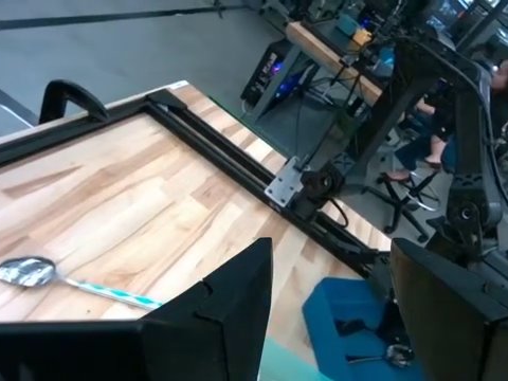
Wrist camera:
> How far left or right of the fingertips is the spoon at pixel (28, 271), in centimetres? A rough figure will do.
31 to the left
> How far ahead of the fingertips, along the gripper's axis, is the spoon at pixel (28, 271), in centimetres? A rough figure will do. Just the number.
22
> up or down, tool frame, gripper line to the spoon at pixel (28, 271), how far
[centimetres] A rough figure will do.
15 down
